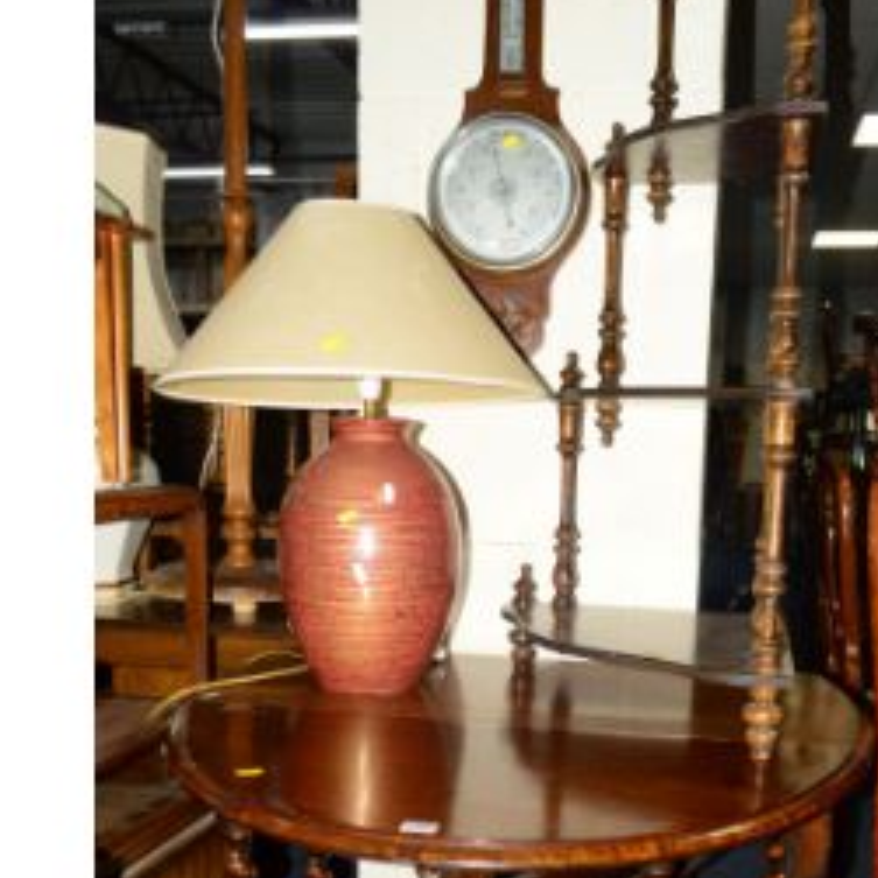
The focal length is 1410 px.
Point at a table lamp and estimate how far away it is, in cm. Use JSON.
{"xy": [372, 463], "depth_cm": 159.9}
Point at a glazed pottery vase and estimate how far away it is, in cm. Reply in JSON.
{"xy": [369, 557], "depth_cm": 157.1}
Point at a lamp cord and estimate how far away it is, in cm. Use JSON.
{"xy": [229, 683], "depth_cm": 176.4}
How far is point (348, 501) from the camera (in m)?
1.568
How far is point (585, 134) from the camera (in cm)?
202.7
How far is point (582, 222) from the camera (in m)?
2.006
